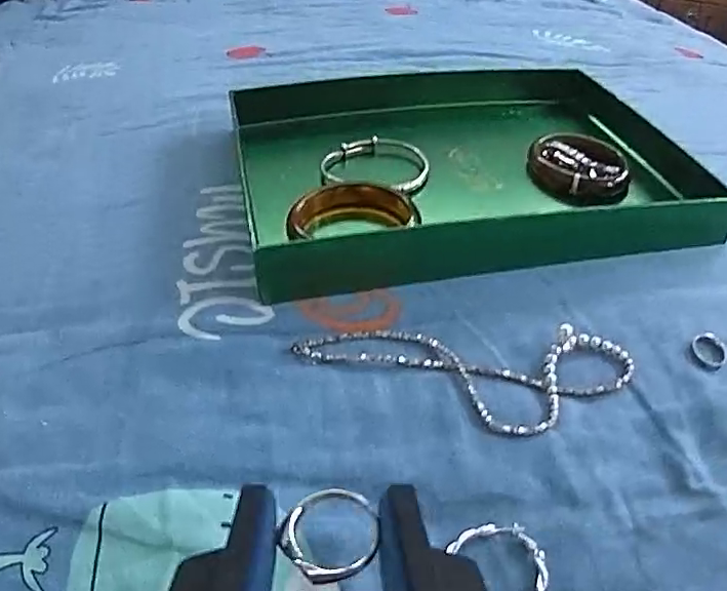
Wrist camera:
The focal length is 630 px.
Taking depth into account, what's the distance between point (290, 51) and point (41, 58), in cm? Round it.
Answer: 34 centimeters
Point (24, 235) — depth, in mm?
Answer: 372 millimeters
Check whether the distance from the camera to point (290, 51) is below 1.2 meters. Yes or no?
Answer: yes
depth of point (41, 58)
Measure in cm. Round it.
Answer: 69 centimeters
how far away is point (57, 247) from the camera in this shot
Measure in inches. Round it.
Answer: 14 inches
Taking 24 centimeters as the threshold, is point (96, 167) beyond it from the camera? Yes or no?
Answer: yes
